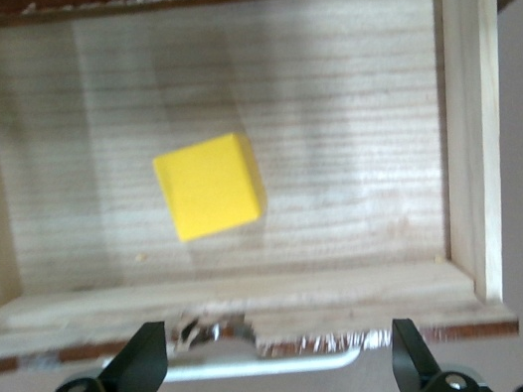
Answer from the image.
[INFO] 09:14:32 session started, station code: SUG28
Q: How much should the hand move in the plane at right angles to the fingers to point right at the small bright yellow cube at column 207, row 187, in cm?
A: 4cm left, then 5cm up
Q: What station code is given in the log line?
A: SUG28
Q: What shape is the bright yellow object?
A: The yellow object is shaped like a cube.
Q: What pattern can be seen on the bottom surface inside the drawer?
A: Wood grain lines
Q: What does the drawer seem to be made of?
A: The drawer seems to be made of wood.
